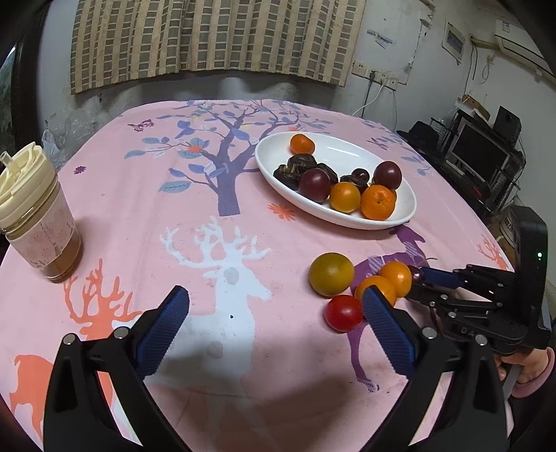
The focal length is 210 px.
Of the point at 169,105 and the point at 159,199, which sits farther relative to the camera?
the point at 169,105

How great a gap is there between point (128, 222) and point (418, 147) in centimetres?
135.2

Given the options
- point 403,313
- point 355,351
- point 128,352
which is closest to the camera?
point 128,352

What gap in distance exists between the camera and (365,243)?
0.754 feet

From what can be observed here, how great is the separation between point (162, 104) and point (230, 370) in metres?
0.658

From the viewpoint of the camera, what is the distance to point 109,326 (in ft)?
0.389

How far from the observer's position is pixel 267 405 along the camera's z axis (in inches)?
4.29

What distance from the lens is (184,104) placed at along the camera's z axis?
0.502 meters

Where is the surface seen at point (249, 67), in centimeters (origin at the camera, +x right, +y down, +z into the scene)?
(-11.4, -72.8, 76.1)

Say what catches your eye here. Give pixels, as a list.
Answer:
- monitor (480, 156)
- lidded cup (35, 222)

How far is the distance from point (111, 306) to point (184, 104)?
0.576 metres

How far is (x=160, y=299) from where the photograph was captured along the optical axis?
151 millimetres

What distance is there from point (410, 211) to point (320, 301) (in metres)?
0.181

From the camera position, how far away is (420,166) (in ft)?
1.478

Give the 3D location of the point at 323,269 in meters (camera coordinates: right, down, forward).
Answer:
(0.039, 0.033, 0.168)

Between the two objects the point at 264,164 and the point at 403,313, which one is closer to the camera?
the point at 403,313

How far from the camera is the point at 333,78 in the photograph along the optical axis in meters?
0.814

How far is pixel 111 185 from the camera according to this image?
232 millimetres
